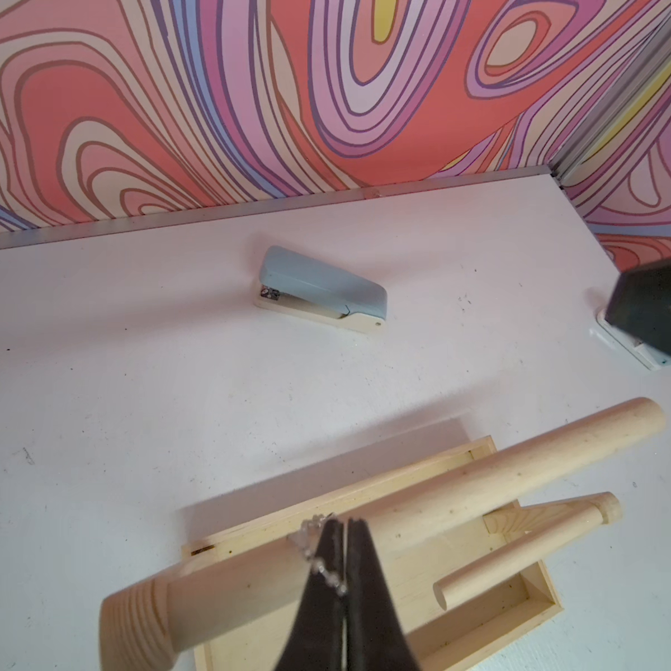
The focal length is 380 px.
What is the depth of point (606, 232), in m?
0.688
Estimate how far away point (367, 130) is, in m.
0.500
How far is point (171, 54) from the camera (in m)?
0.341
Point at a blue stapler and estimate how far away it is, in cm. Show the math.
Location: (320, 288)
Edge pixels: (259, 273), (387, 308)
Span in pixels = sqrt((387 - 259)^2 + (308 - 273)^2) = 133 px
Real span: about 14.4 cm
Distance from the camera = focal length * real span / span in pixels = 380 * 14.4 / 133 = 41.1 cm
